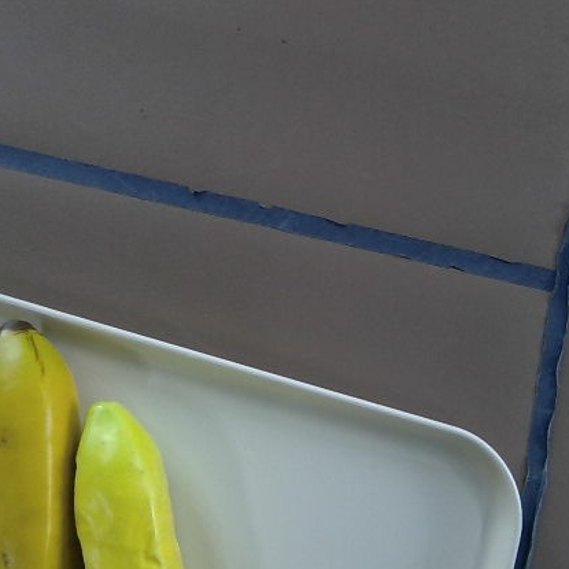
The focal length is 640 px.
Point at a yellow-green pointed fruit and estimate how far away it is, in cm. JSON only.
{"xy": [125, 525], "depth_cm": 22.0}
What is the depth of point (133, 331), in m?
0.264
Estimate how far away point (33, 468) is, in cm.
21.8
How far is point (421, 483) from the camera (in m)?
0.257
